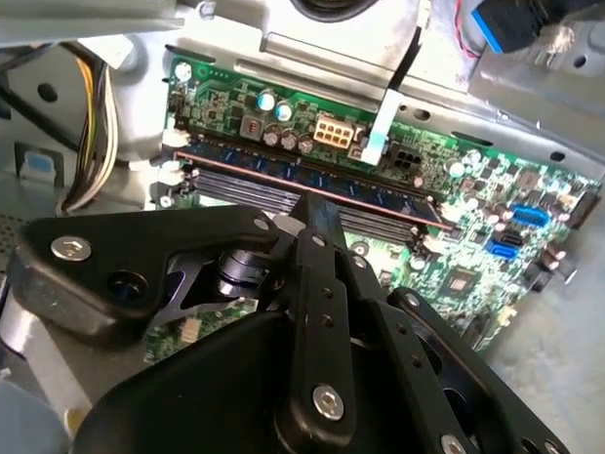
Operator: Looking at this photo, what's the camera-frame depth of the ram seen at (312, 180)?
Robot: 7 inches
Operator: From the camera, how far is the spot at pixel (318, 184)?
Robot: 7 inches
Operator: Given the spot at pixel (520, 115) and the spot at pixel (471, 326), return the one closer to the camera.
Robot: The spot at pixel (520, 115)
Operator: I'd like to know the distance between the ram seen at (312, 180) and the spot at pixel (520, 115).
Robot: 4 inches
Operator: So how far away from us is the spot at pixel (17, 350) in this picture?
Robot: 3 inches
